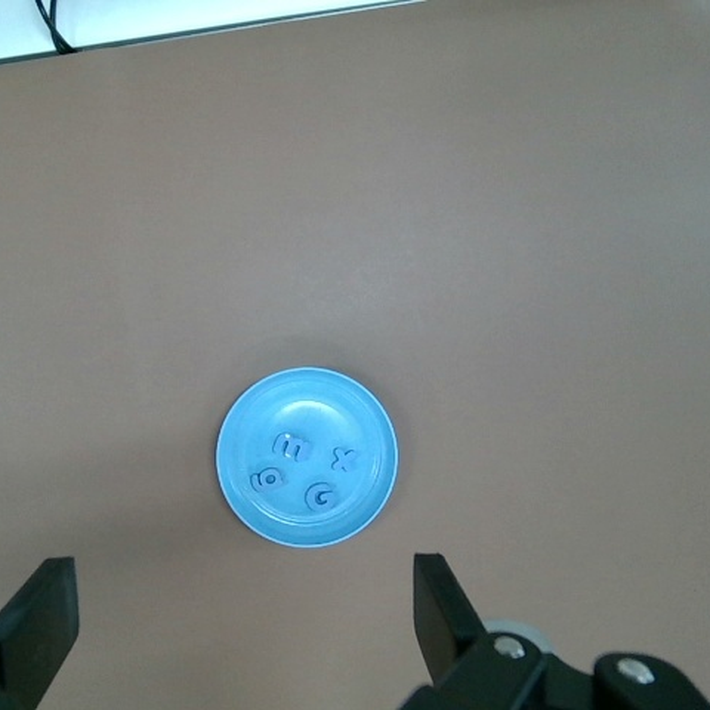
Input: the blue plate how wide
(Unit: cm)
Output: 19.8
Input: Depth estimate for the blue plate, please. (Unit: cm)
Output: 64.4
